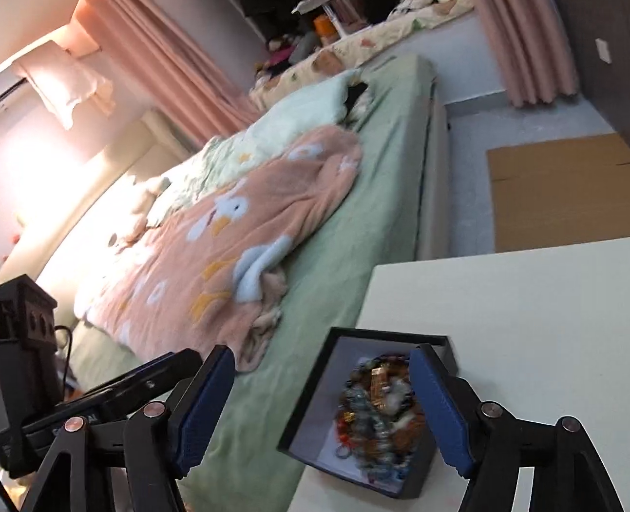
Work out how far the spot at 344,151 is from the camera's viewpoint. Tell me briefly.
0.64 m from the camera.
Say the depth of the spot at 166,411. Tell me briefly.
Around 0.07 m.
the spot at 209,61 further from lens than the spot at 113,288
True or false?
True.
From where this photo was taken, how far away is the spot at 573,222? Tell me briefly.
It's about 0.65 m away.
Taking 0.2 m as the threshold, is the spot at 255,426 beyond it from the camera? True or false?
True.
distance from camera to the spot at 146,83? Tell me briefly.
That's 1.76 m.
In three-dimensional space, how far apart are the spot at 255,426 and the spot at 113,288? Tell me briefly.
Best guess: 1.09 m.
